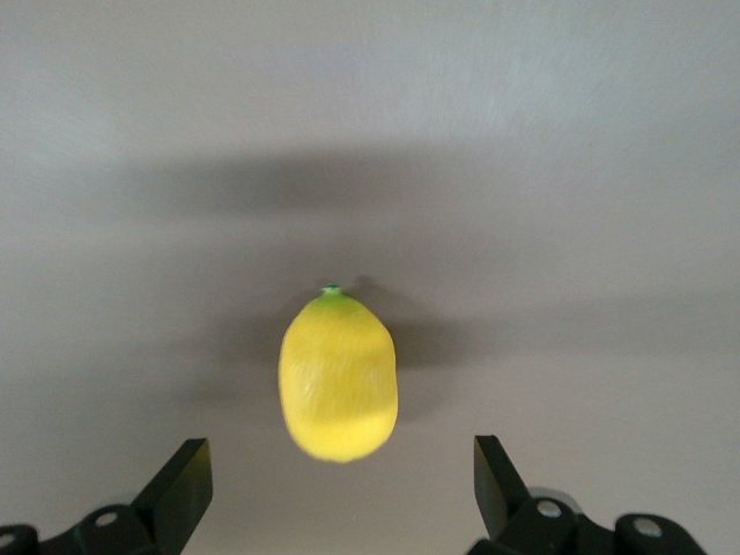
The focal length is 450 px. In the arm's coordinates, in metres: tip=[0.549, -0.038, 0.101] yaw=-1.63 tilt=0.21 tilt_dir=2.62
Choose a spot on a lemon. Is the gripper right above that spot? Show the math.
Lemon: pixel (339, 377)
Spot straight below the gripper: (359, 372)
Offset right in the picture ≈ -0.009 m
Offset up in the picture ≈ -0.002 m
Picture right, in the arm's axes = (cos(yaw), sin(yaw)) = (cos(-1.63), sin(-1.63)) = (-0.059, -0.998)
Picture up, in the arm's axes = (-sin(yaw), cos(yaw)) = (0.998, -0.059)
Move = offset right × picture right + offset up × picture up = -0.009 × (-0.059, -0.998) + (-0.002) × (0.998, -0.059) = (-0.001, 0.009) m
Goal = tip + move = (0.549, -0.038) + (-0.001, 0.009) = (0.548, -0.029) m
Length of the move = √((-0.001)² + 0.009²) = 0.009 m
Lined up (within 0.02 m)? 0.009 < 0.02, so yes
